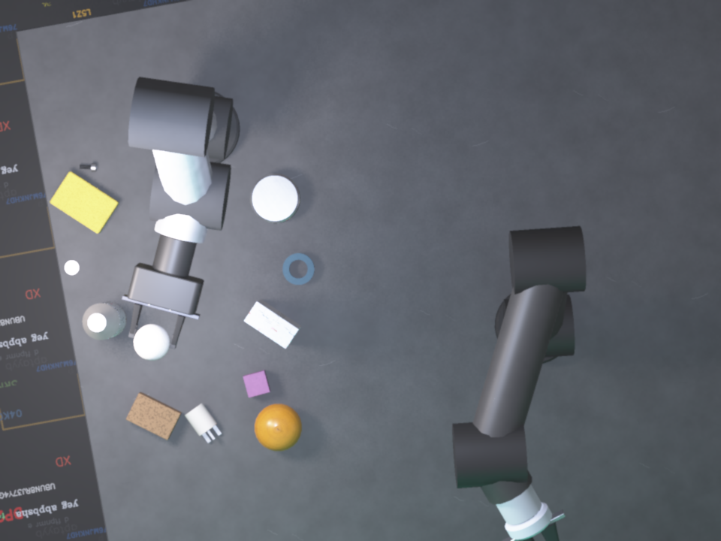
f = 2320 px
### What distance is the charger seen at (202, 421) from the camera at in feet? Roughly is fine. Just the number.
13

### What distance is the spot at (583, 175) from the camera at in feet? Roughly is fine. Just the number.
13

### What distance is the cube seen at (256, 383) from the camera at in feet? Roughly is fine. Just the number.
13

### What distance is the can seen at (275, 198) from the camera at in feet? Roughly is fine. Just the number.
13

